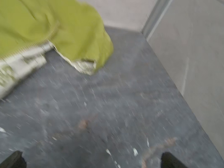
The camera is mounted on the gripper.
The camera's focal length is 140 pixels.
(1) Using depth, how far is the spot at pixel (x=79, y=114) from the spot at pixel (x=126, y=89)?
Solution: 13 cm
(2) Estimate how far from the lens the spot at pixel (x=59, y=57) is.
Solution: 31 cm
(3) Estimate the distance that separates the spot at pixel (x=222, y=59) and the spot at pixel (x=28, y=39).
Solution: 43 cm
(4) Checking: how far is the spot at pixel (x=79, y=114) from my camera right now?
Solution: 25 cm
(5) What's the depth of the spot at pixel (x=50, y=161) in this frame?
Solution: 19 cm
